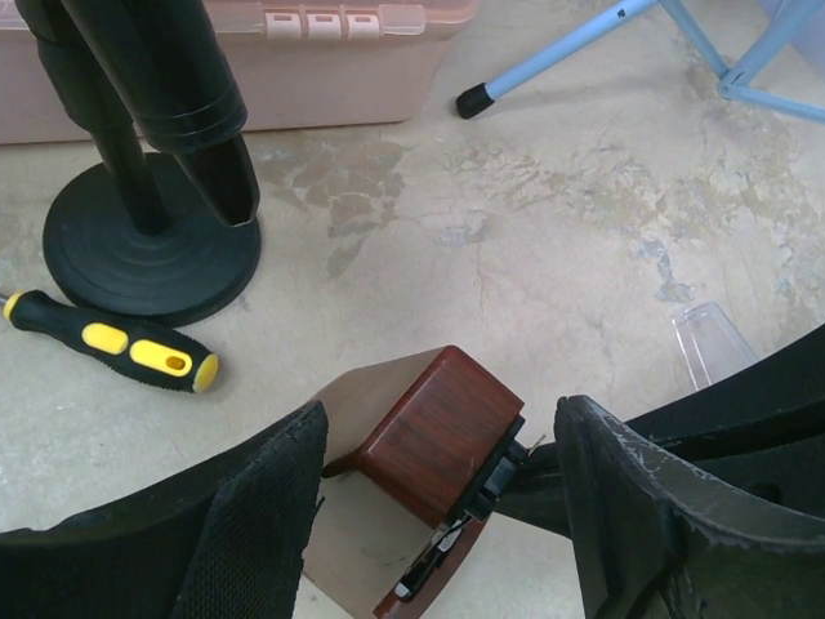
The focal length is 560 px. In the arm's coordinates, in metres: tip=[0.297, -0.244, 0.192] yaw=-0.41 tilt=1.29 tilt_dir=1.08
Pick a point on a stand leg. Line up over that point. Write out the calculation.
Stand leg: pixel (570, 45)
Where the gripper would land: (451, 408)
Offset right in the image ~ 0.100 m
Offset up in the image ~ 0.289 m
Image right, in the arm's axes = (cos(yaw), sin(yaw)) = (cos(-0.41), sin(-0.41)) = (0.917, -0.399)
Image up, in the arm's axes = (-sin(yaw), cos(yaw)) = (0.399, 0.917)
Move = offset right * image right + offset up * image up = 0.100 * (0.917, -0.399) + 0.289 * (0.399, 0.917) = (0.207, 0.225) m
New position = tip + move = (0.297, -0.244) + (0.207, 0.225) = (0.504, -0.019) m
Length of the move = sqrt(0.207**2 + 0.225**2) = 0.306 m
Lined up already (within 0.02 m)? 0.306 >= 0.02, so no
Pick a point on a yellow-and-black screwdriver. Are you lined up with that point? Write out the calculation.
Yellow-and-black screwdriver: pixel (112, 342)
Where the gripper would land: (451, 408)
Offset right in the image ~ -0.136 m
Offset up in the image ~ 0.061 m
Image right, in the arm's axes = (cos(yaw), sin(yaw)) = (cos(-0.41), sin(-0.41)) = (0.917, -0.399)
Image up, in the arm's axes = (-sin(yaw), cos(yaw)) = (0.399, 0.917)
Move = offset right * image right + offset up * image up = -0.136 * (0.917, -0.399) + 0.061 * (0.399, 0.917) = (-0.100, 0.110) m
New position = tip + move = (0.297, -0.244) + (-0.100, 0.110) = (0.197, -0.134) m
Length of the move = sqrt((-0.100)**2 + 0.110**2) = 0.149 m
Lined up (within 0.02 m)? 0.149 >= 0.02, so no
